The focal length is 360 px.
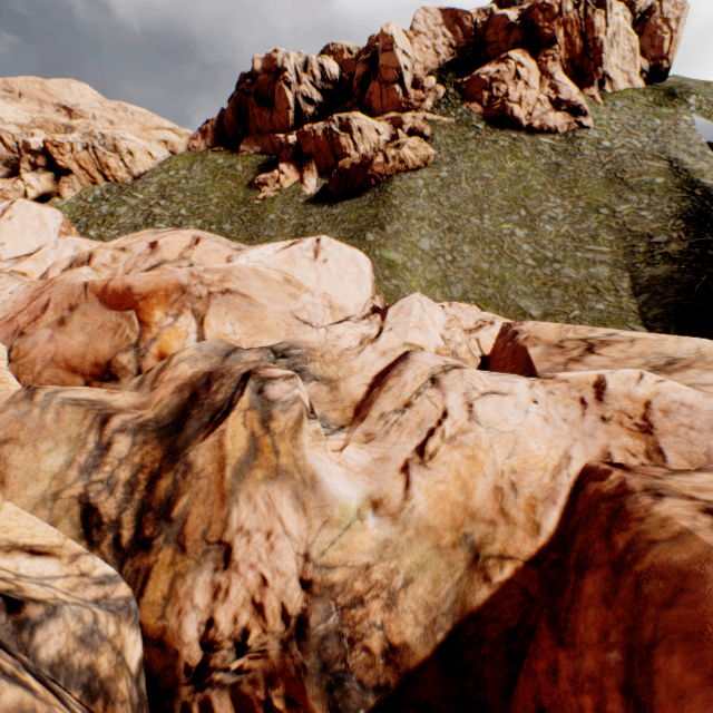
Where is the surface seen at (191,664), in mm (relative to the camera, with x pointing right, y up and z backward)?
(-2395, -4459, -5160)

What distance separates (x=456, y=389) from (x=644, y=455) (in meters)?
3.49

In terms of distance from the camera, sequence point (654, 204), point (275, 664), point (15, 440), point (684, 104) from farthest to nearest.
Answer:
point (684, 104) → point (654, 204) → point (15, 440) → point (275, 664)

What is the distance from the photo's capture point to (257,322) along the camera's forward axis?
995cm

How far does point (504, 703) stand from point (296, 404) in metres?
5.29

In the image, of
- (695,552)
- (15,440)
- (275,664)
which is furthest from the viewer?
(15,440)

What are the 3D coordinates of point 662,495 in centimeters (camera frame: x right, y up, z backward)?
(445, -202, -518)

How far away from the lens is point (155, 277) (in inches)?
344

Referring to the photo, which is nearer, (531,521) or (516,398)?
(531,521)

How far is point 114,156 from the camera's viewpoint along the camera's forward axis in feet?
149

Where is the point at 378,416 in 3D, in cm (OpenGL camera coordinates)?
(46, -127, -761)

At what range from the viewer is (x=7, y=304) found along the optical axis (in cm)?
1087

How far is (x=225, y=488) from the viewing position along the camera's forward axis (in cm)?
570

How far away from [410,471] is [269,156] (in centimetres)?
5187

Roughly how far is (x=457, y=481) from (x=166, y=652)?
5200 millimetres

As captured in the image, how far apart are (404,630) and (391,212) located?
1250 inches

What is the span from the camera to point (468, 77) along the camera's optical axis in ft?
145

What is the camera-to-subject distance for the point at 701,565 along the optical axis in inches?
152

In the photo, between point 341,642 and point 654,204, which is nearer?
point 341,642

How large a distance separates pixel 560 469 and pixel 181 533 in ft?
21.8

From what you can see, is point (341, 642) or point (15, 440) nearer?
point (341, 642)

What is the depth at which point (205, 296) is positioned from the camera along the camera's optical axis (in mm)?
9047

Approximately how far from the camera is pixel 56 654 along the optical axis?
3959mm
